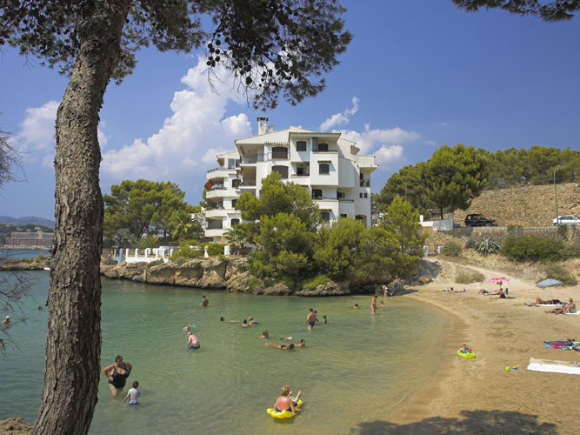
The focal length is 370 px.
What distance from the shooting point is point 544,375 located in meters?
11.7

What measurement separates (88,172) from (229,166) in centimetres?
4651

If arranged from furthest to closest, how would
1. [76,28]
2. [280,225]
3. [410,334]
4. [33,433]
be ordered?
1. [280,225]
2. [410,334]
3. [76,28]
4. [33,433]

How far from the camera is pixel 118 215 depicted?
5240 centimetres

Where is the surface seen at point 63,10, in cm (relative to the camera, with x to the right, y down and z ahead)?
(-338, -309, 548)

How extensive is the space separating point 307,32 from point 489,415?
31.5 ft

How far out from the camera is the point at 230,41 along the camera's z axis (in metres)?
6.11

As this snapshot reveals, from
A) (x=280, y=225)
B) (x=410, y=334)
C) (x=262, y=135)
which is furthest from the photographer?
(x=262, y=135)

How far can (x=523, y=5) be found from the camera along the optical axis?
19.5 feet

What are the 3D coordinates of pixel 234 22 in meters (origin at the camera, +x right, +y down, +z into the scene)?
(-0.90, -3.15, 5.97)

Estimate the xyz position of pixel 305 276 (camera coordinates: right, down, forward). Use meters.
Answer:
(1.39, 5.27, 33.21)

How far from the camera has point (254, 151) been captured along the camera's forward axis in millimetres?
43097

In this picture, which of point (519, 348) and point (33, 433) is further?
point (519, 348)

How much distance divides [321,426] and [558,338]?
40.9ft

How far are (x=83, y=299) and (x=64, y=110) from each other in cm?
182

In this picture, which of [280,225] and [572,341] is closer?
[572,341]

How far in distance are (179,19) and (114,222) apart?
50294 mm

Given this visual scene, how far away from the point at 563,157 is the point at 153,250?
5422 centimetres

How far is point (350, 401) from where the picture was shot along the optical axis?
35.5 ft

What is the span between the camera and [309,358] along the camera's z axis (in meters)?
15.3

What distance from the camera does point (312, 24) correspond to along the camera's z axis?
20.4 feet

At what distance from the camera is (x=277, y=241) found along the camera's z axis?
32.0 meters

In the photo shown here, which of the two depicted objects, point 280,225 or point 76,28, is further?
point 280,225
